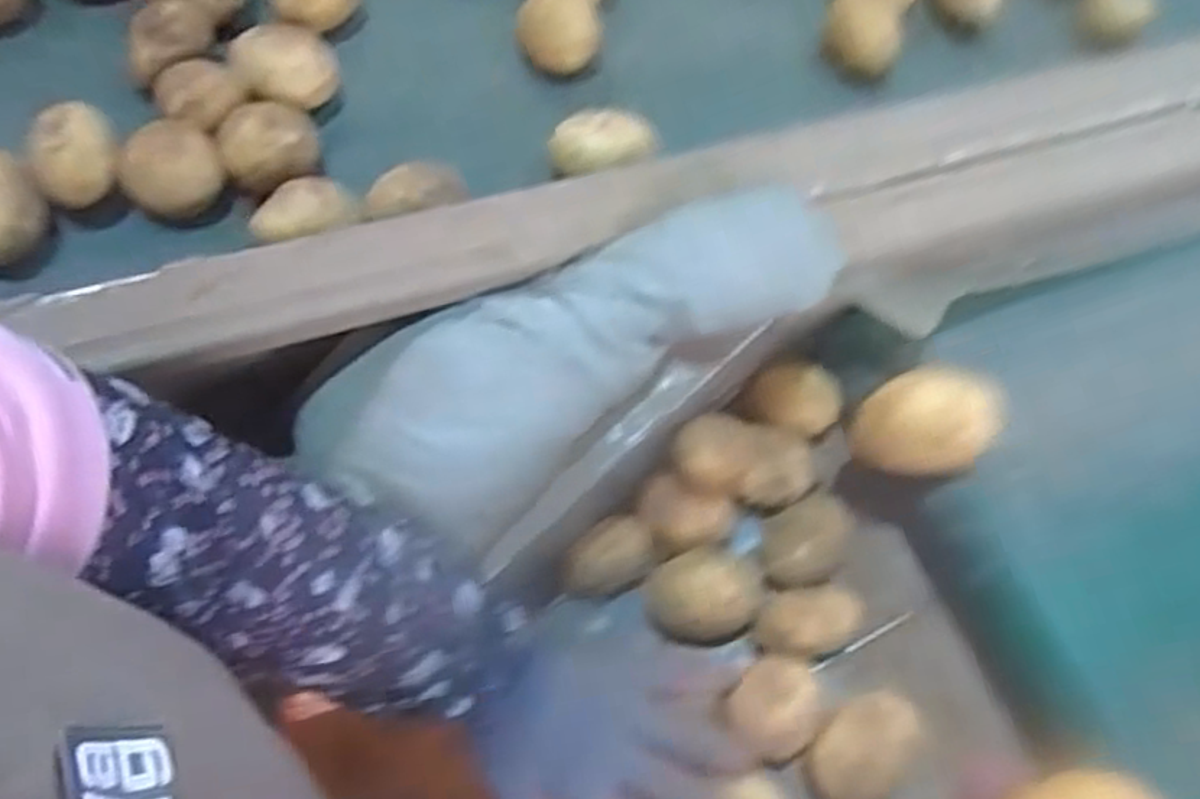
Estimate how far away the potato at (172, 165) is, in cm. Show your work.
Edge pixels: (118, 170), (225, 171)
Actual size ≈ 6.0 cm
Apparent size = sqrt((225 - 118)^2 + (171 - 170)^2) = 107 px
Focal length ≈ 990 px
Distance = focal length * actual size / apparent size = 990 * 6.0 / 107 = 55.5 cm
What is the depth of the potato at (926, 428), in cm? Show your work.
Edge pixels: (850, 420), (1005, 420)
Actual size ≈ 8.5 cm
Apparent size = 1005 - 850 = 155 px
Distance = focal length * actual size / apparent size = 990 * 8.5 / 155 = 54.3 cm
